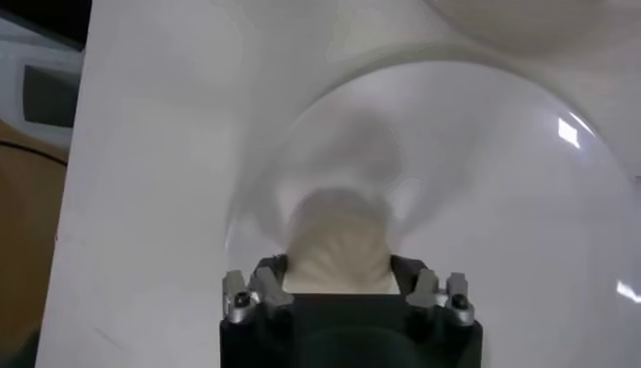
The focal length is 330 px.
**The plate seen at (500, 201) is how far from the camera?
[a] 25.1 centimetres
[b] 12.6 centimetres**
[a]

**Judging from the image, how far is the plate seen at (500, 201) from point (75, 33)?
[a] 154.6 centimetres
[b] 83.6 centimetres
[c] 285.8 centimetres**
[b]

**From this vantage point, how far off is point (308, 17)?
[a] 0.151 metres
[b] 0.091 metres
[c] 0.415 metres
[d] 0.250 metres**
[d]

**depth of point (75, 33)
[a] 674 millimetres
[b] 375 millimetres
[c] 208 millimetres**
[a]

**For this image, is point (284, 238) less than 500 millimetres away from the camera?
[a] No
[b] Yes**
[b]

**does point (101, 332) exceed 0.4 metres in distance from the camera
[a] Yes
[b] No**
[b]

